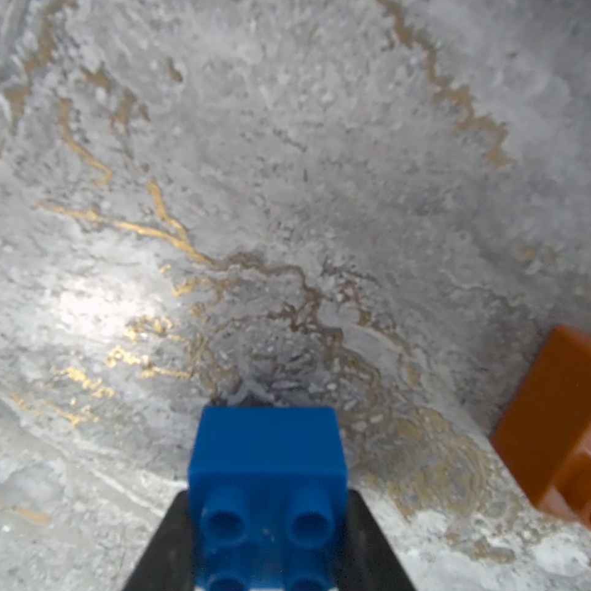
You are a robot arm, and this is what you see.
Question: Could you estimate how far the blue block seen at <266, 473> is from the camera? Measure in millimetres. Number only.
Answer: 78

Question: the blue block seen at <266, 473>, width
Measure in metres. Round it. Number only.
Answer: 0.03

